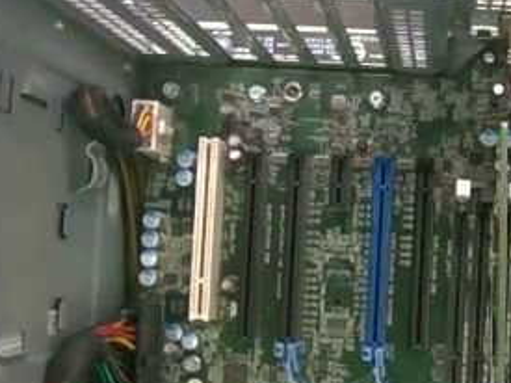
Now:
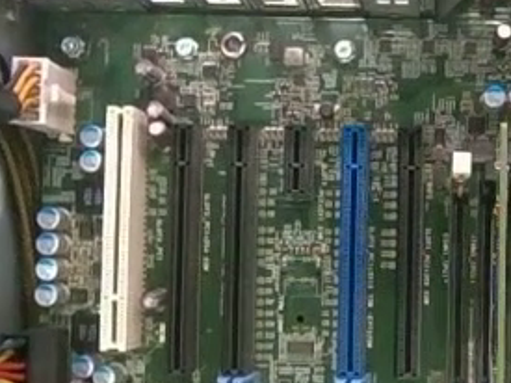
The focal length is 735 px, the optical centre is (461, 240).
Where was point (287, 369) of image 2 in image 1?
[326, 339]
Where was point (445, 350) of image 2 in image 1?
[446, 328]
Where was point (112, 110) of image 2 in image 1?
[202, 140]
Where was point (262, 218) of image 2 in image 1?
[311, 224]
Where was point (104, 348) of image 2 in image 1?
[192, 318]
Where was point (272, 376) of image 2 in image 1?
[314, 344]
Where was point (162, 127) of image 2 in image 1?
[238, 153]
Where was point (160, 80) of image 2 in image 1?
[236, 117]
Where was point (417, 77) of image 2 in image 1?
[431, 120]
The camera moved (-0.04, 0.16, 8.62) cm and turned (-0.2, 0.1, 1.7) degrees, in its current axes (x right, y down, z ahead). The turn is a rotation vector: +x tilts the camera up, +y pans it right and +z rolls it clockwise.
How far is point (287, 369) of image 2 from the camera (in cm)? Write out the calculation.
Match in image 1: (326, 339)
Lens distortion: small
Corrected for the turn = (326, 339) rotated by (0.2, -0.1, -1.7) degrees = (328, 340)
Shift in x = 328 - 287 = 41 px
Pixels from centre = 328 - 461 = -133 px
Depth = (focal length * move right - pixels from centre * move ahead) / shift = (735 * (-0.04) - (-133) * 8.62) / 41 = (-29.4 - (-1146.46)) / 41 = 1117.06 / 41 = 27.2 cm
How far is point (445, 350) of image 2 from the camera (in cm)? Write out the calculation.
Match in image 1: (446, 328)
Lens distortion: small
Corrected for the turn = (446, 328) rotated by (0.2, -0.1, -1.7) degrees = (447, 326)
Shift in y = 326 - 350 = -24 px
Pixels from centre = 326 - 240 = 86 px
Depth = (focal length * move down - pixels from centre * move ahead) / shift = (735 * 0.16 - 86 * 8.62) / (-24) = (117.6 - 741.32) / (-24) = -623.72 / (-24) = 26.0 cm
